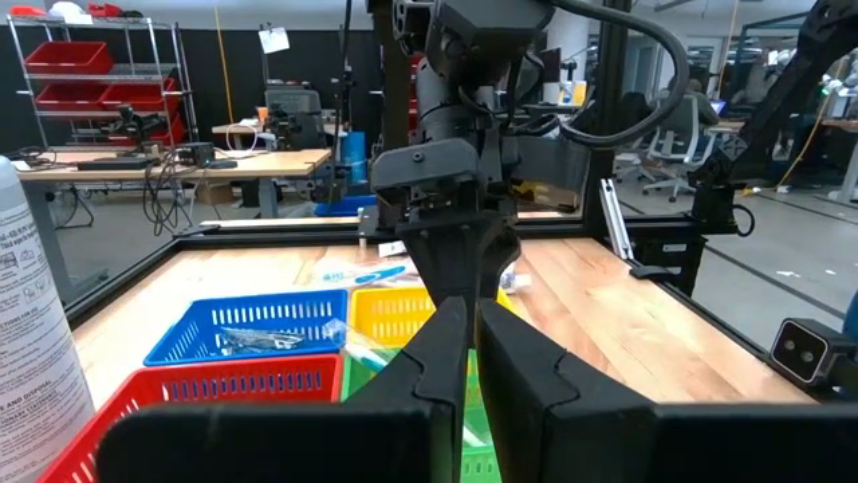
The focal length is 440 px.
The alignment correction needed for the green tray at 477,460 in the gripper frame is 0.6 inches to the right and 5.8 inches down.
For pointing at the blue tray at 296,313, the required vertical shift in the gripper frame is down.
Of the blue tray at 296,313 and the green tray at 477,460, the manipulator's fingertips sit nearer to the green tray.
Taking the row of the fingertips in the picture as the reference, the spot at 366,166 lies above it.
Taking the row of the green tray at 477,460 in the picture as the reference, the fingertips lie above it.
